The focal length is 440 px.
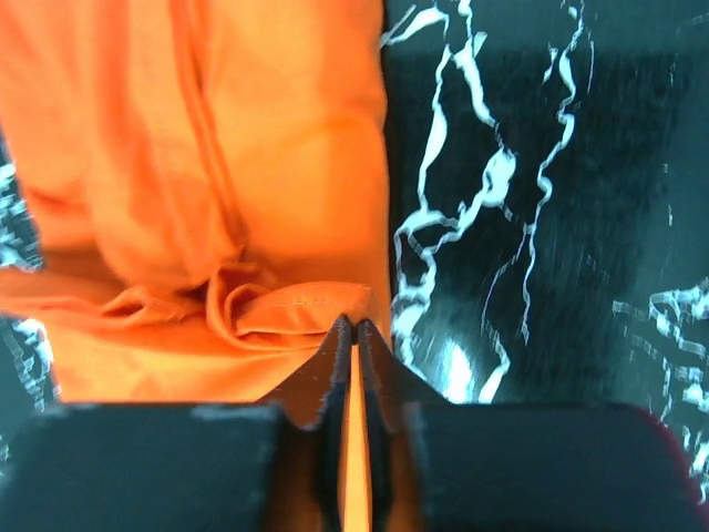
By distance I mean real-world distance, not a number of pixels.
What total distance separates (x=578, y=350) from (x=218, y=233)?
6.19 inches

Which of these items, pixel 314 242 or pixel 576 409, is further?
pixel 314 242

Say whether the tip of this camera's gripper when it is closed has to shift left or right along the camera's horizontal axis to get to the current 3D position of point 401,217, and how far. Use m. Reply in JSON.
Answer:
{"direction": "right", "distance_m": 0.020}

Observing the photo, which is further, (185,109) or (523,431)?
(185,109)

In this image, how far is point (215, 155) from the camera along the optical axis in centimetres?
17.3

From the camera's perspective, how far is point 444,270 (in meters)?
0.185

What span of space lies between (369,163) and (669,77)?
107 millimetres

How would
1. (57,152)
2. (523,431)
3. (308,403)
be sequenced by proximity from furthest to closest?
(57,152) → (308,403) → (523,431)

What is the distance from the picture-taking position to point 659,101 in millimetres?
149

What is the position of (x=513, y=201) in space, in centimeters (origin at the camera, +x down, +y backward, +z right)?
(-2.7, -17.0, 6.1)

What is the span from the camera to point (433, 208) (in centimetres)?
17.8

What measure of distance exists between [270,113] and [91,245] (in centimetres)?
11.4

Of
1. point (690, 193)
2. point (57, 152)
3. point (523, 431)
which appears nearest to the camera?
point (523, 431)

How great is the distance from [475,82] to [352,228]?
7.1 cm

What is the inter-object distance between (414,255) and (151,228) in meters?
0.111

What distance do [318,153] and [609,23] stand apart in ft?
0.359

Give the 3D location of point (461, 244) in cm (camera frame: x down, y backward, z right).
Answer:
(-1.1, -18.0, 4.2)

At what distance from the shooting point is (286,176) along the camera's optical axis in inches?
6.59

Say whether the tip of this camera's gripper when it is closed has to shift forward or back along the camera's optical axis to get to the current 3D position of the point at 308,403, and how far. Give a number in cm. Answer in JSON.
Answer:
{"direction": "back", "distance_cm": 7.1}

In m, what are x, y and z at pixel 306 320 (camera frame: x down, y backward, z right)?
(0.018, -0.157, -0.019)

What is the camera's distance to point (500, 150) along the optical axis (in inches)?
6.52

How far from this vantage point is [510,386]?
193 mm

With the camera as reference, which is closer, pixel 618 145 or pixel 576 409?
pixel 576 409

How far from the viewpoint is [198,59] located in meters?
0.165

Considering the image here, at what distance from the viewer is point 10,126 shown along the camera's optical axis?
0.196m

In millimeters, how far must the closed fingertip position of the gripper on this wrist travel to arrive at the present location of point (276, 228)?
55

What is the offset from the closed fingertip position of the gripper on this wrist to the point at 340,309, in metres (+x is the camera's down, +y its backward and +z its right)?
(-0.006, -0.001, -0.005)
